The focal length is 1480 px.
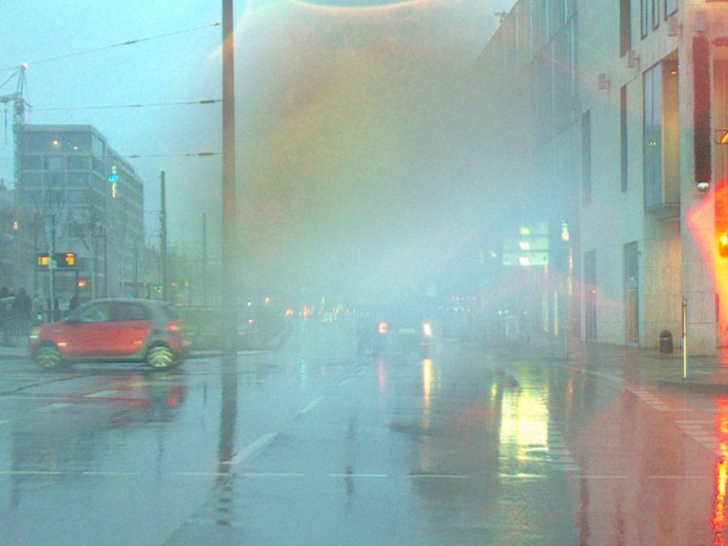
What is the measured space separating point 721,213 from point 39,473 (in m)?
38.7

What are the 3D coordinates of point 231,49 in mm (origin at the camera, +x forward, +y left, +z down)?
(46033, 4061, -6574)

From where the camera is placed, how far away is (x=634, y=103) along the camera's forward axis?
52.3m

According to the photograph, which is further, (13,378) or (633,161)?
(633,161)

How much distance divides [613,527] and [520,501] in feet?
12.0

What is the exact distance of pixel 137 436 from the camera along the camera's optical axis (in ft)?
108

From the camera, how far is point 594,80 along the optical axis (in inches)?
2337

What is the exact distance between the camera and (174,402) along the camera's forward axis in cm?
3303

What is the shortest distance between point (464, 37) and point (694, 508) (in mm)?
20181

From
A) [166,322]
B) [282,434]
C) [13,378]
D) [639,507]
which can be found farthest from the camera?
[639,507]

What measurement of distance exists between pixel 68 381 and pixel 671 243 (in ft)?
81.4

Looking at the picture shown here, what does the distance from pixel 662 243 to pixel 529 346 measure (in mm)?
7963

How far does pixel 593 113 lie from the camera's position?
59766 millimetres

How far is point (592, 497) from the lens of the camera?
56.0 meters

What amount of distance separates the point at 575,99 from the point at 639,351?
1161 centimetres

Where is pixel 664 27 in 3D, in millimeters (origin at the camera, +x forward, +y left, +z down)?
(47949, -9731, -7589)

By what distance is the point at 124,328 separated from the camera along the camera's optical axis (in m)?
33.1

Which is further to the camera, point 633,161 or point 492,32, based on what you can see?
point 492,32

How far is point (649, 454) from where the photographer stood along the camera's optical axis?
50676 mm

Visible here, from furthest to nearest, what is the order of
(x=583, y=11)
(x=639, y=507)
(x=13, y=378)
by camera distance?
1. (x=583, y=11)
2. (x=639, y=507)
3. (x=13, y=378)

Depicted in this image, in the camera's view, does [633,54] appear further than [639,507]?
No

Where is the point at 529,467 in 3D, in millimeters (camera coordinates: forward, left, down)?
(56489, -6333, 7118)

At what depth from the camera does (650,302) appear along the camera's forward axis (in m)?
50.7
